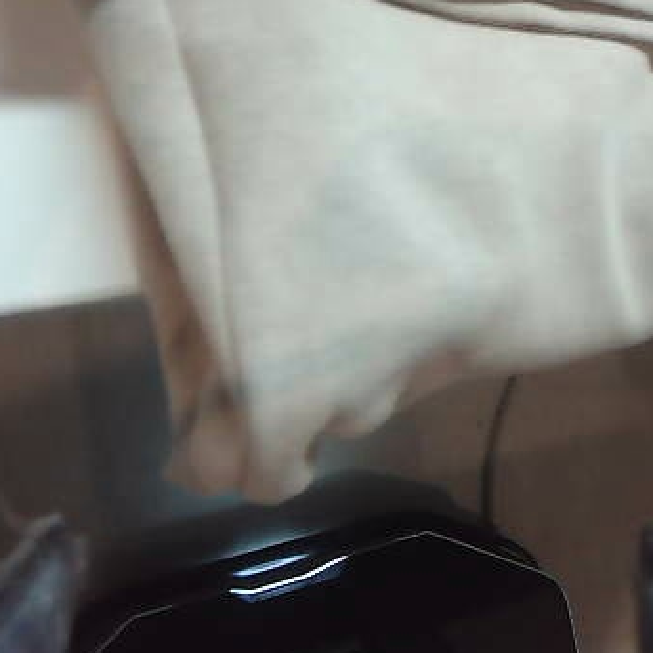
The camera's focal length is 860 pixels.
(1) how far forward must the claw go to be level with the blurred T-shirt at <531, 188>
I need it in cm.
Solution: 7.8 centimetres
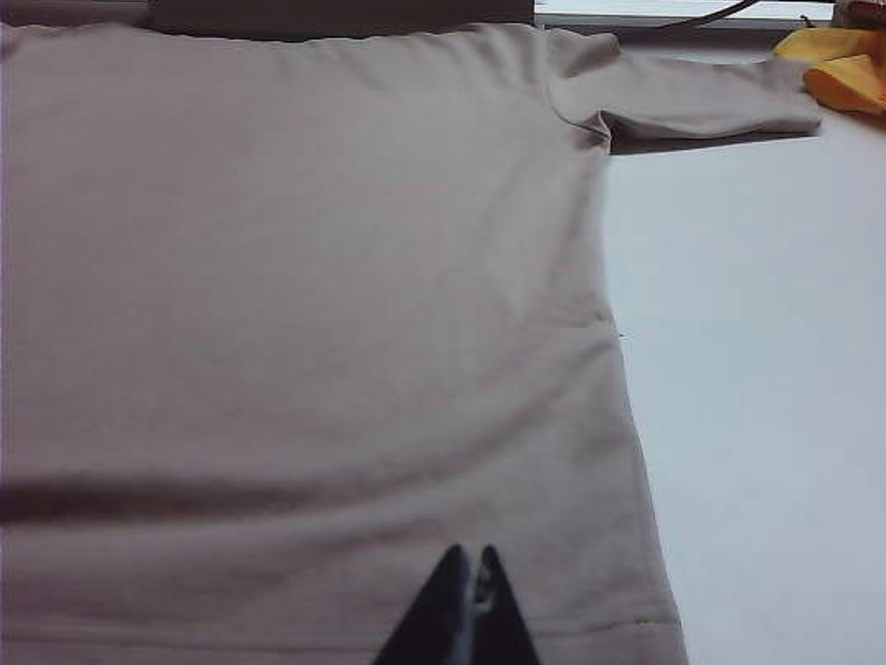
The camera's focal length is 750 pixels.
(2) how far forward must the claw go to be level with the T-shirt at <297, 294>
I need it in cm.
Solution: 24.3 centimetres
